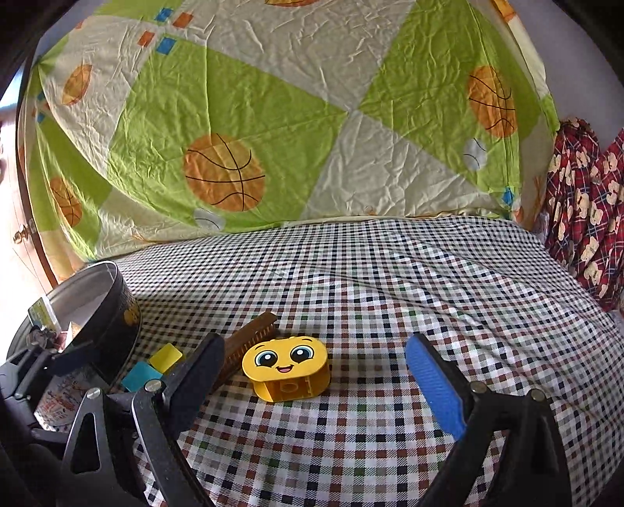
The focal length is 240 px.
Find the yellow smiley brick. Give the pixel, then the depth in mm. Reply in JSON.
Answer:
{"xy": [287, 367], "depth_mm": 153}

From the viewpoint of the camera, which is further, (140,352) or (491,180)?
(491,180)

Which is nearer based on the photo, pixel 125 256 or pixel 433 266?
pixel 433 266

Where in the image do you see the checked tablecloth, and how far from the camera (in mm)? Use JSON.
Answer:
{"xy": [390, 280], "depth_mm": 279}

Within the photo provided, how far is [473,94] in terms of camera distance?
11.37 inches

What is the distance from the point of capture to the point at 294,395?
15.8 centimetres

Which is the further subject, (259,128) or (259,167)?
(259,167)

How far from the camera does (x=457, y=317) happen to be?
0.680 feet

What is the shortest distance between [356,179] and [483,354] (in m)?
0.341

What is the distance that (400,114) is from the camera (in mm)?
330

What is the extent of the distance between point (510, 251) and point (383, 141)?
0.942 ft

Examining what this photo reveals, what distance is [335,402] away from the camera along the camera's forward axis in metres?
0.155

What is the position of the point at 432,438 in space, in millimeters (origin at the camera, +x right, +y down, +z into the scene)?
(78, 113, 116)

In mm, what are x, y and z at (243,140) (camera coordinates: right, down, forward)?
(-121, -219, 354)

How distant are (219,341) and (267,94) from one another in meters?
0.386

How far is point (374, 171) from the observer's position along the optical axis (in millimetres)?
388

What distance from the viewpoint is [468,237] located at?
33.8 centimetres

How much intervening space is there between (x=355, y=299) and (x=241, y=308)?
12.9 cm

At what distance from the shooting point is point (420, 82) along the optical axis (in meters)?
0.295
